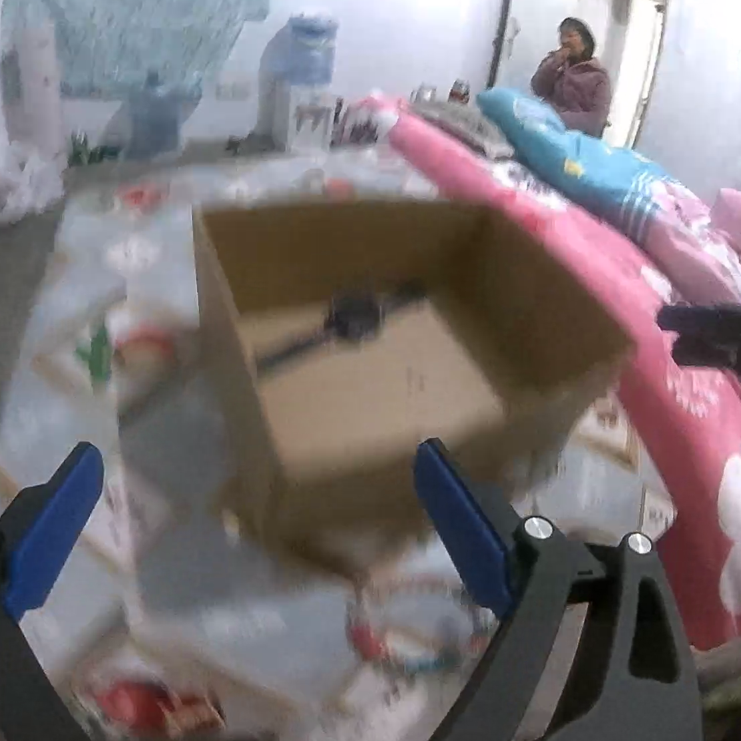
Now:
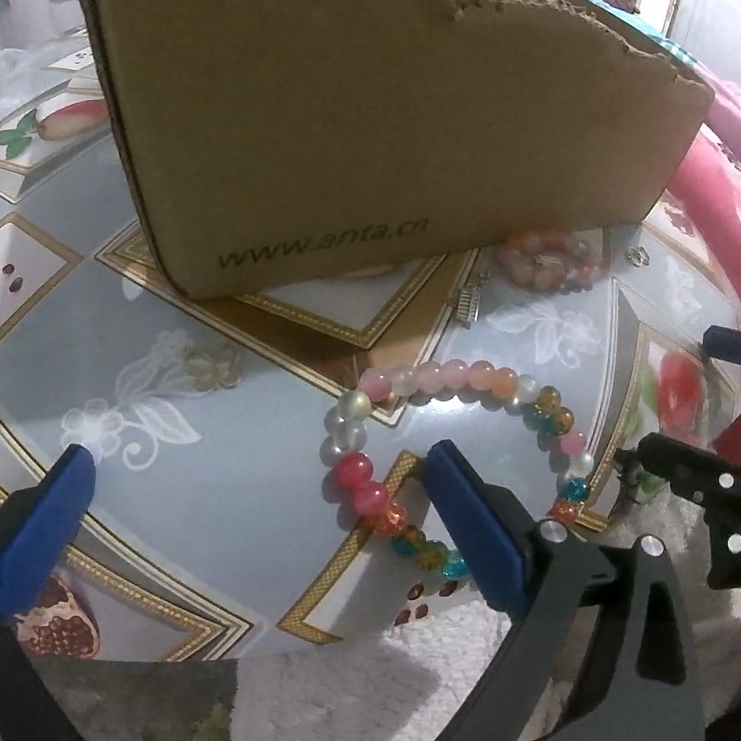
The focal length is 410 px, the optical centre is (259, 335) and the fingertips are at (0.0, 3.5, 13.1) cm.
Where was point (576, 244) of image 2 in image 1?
[505, 474]
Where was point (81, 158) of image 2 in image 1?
[168, 412]
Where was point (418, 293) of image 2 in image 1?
[397, 535]
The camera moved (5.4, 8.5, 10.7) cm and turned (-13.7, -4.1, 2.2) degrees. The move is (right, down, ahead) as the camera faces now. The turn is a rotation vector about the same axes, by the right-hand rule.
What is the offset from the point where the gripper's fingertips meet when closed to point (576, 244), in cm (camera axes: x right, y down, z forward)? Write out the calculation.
In image 1: (505, 474)
Lens distortion: too large to triangulate
Depth by eye ≈ 15.5 cm
Right of the camera ≈ 15.7 cm
Down from the camera ≈ -4.5 cm
From the fingertips = (right, down, depth) − fingertips = (15.7, -4.5, 15.5) − (0.0, 3.5, 13.1) = (15.7, -8.0, 2.4) cm
Between the fingers? no
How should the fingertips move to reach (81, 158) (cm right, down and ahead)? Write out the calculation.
In image 1: (168, 412)
Lens distortion: too large to triangulate
Depth by eye ≈ 20.3 cm
Right of the camera ≈ -10.2 cm
Down from the camera ≈ -10.1 cm
From the fingertips = (right, down, depth) − fingertips = (-10.2, -10.1, 20.3) − (0.0, 3.5, 13.1) = (-10.2, -13.6, 7.2) cm
Between the fingers? no
